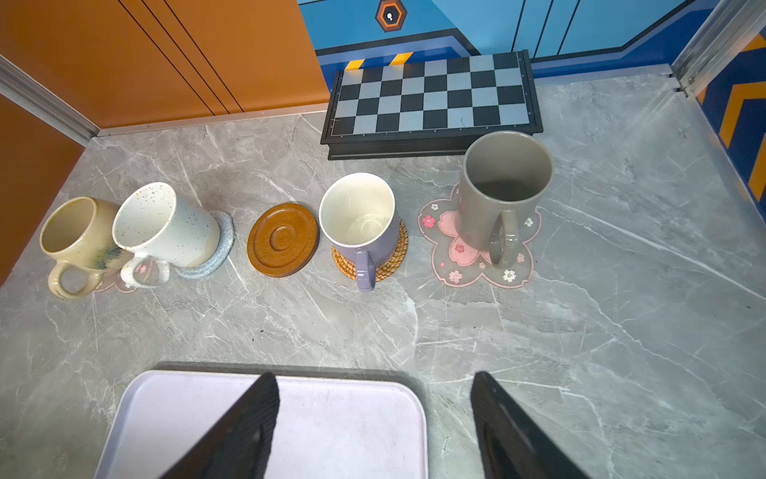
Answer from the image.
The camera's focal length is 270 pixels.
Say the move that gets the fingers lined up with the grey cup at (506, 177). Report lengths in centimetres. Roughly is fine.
Jog 16 cm right and 0 cm up.
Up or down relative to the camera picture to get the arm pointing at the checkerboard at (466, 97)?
Up, toward the checkerboard.
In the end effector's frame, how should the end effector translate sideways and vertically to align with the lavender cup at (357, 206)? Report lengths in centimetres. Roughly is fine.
It's 2 cm left and 4 cm down in the gripper's frame.
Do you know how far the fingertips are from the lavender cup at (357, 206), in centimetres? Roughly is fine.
Roughly 27 cm.
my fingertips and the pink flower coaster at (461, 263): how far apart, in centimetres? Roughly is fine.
About 27 cm.
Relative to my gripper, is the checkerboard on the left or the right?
right
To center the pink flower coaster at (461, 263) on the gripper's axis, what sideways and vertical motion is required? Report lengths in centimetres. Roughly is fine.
You'd move 11 cm right and 10 cm down.
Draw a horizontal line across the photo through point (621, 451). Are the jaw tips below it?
No.
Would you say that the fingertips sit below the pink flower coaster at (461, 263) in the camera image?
Yes.
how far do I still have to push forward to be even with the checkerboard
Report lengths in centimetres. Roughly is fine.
38 cm or so.
